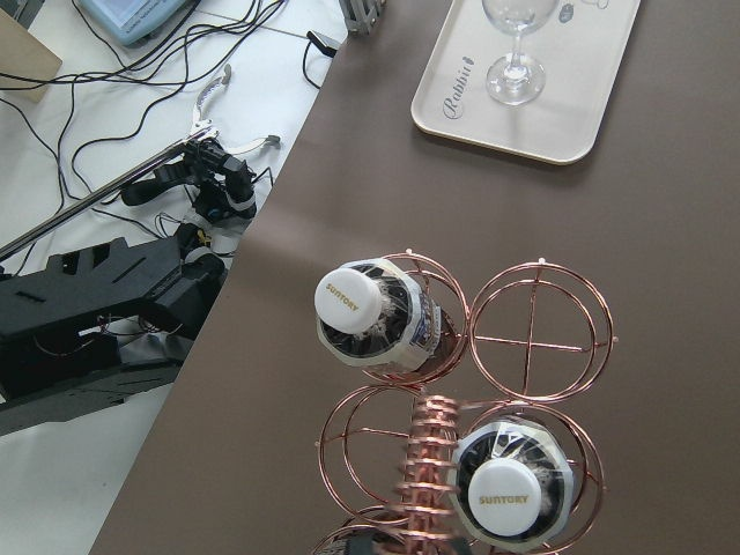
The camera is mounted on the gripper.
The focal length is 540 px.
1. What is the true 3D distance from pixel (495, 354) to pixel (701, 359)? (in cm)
20.1 cm.
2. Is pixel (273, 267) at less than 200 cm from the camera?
Yep.
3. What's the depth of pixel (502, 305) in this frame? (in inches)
23.3 in.
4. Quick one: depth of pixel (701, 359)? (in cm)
53.6 cm.
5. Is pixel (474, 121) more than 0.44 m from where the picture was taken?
Yep.
